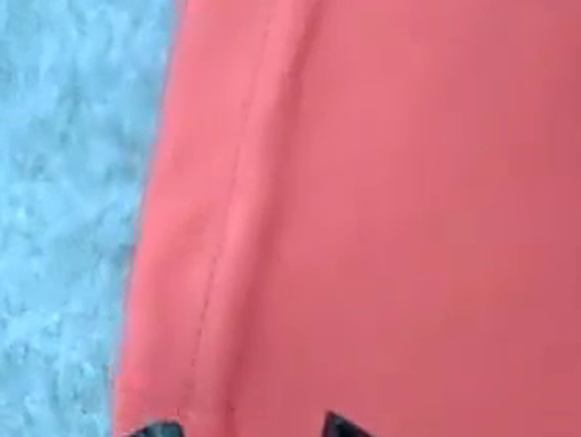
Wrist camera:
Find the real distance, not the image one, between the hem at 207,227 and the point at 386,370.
Around 1.3 inches.
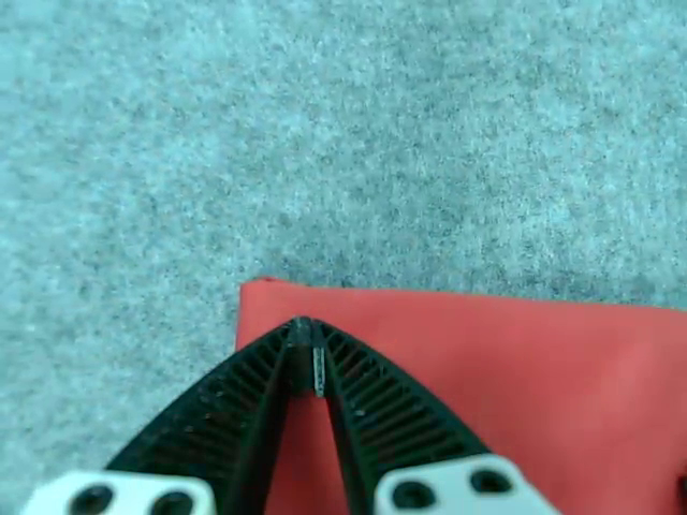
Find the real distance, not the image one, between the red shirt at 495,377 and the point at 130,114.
Around 4.9 inches.
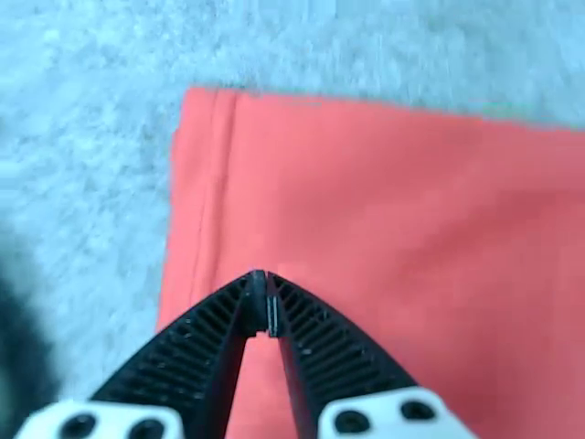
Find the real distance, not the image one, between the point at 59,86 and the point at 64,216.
Around 1.9 inches.
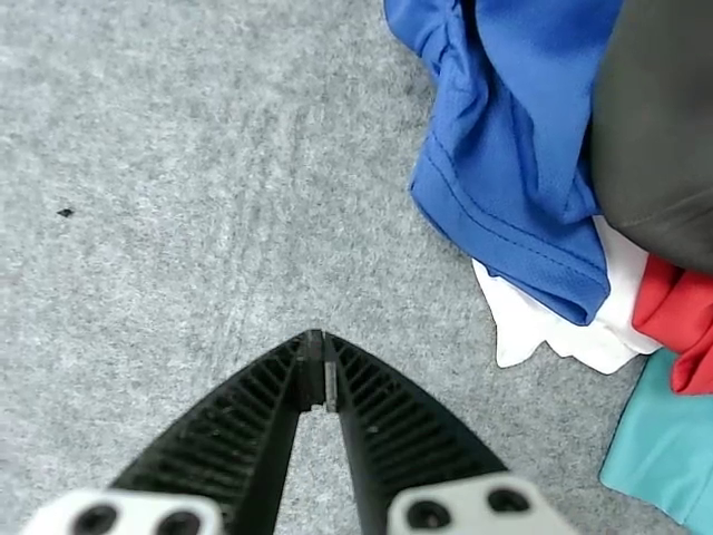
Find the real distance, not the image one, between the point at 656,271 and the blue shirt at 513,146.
Around 2.6 inches.
